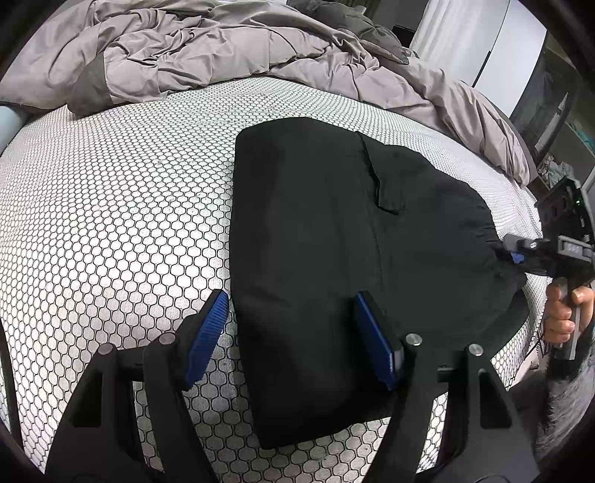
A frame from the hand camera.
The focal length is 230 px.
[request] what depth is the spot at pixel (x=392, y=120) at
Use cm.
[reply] 52.4 cm, roughly.
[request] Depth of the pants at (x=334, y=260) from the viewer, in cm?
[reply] Approximately 13.6 cm.
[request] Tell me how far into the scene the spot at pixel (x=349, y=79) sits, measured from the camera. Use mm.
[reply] Depth: 541 mm.
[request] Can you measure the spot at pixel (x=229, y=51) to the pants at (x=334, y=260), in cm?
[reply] 60.7 cm
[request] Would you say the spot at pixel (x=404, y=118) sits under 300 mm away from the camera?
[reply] No.
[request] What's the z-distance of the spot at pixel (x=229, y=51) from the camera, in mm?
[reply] It's about 432 mm away.
